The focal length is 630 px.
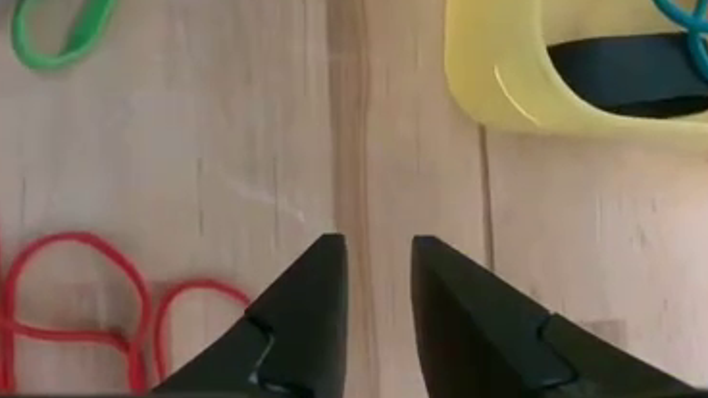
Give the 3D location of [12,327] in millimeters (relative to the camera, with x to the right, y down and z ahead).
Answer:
(-84, 32, 152)

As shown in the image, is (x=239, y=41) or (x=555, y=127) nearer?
(x=555, y=127)

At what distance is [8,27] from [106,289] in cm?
7.1

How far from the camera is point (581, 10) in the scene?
0.188 m

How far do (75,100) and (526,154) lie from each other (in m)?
0.125

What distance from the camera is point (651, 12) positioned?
0.635 ft

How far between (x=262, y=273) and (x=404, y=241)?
1.58 inches

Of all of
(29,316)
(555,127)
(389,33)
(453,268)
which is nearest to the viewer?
(453,268)

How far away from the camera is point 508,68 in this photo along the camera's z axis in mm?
128

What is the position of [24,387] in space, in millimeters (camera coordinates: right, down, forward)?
(-81, 46, 154)

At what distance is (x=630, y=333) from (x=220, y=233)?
12.3 centimetres

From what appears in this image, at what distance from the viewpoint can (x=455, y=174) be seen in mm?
179

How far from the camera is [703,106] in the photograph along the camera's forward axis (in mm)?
179

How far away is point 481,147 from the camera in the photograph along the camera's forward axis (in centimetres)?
18.1

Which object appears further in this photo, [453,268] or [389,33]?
[389,33]

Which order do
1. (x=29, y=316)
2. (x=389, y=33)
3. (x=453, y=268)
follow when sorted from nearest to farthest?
1. (x=453, y=268)
2. (x=29, y=316)
3. (x=389, y=33)

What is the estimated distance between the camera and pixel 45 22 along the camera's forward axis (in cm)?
15.6

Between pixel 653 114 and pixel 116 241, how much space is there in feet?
0.487

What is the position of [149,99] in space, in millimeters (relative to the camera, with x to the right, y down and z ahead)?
(-54, -26, 161)

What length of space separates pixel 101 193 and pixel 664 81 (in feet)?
0.505

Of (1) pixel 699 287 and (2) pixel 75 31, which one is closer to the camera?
(2) pixel 75 31

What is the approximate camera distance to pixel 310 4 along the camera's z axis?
171 mm

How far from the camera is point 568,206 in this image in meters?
0.187
